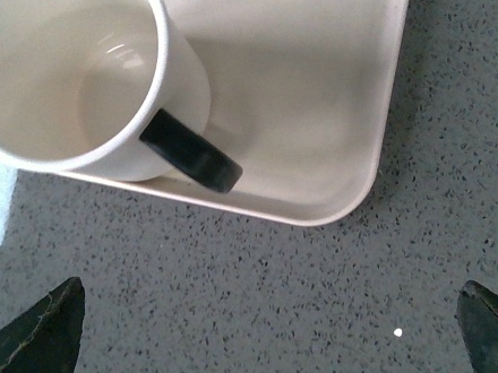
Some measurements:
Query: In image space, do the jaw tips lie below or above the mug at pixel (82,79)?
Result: below
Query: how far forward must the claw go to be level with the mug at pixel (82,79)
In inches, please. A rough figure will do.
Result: 7 inches
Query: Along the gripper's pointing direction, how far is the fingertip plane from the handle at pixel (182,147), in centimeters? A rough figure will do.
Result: 9 centimeters
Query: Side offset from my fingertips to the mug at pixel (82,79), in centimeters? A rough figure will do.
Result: 10 centimeters left
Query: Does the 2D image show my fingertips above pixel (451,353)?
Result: yes
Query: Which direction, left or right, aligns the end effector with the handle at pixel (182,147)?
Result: left
